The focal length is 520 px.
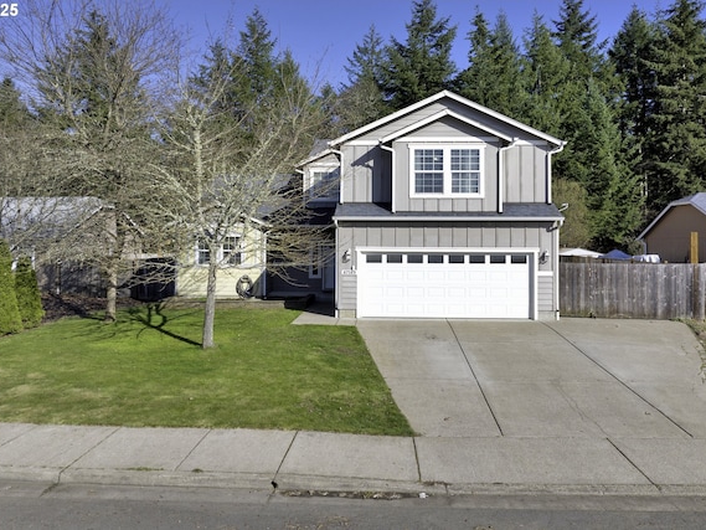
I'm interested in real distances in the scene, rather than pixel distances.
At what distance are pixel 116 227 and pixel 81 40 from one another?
5.18m

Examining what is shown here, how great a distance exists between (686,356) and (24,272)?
54.1ft

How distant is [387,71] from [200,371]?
30.9m

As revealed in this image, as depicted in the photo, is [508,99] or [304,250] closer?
[304,250]

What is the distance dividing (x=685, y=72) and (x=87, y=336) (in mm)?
41221

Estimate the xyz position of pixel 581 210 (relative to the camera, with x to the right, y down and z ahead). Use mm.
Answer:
(12835, -3068, 28955)

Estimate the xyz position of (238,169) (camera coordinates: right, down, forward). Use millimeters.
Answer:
(-2728, -2285, 12413)

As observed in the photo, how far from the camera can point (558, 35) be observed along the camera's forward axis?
4216 cm

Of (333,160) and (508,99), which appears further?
(508,99)

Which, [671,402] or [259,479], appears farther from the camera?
[671,402]

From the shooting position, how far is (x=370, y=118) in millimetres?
30694

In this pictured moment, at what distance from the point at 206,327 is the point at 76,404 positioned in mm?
3507

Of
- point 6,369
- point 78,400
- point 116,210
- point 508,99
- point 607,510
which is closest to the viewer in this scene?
point 607,510

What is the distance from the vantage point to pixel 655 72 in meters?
37.6

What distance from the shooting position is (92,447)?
6.04 metres

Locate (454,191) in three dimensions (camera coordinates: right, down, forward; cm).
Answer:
(297, -213, 1505)

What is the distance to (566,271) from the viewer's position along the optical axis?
15322 millimetres

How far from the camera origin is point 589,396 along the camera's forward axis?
27.2ft

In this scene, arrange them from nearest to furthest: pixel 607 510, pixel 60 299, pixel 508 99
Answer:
pixel 607 510
pixel 60 299
pixel 508 99

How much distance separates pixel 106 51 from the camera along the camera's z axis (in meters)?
14.2

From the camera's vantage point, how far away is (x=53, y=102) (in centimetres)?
1430

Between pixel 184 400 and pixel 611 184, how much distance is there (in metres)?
30.5

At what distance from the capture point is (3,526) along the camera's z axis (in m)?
4.46
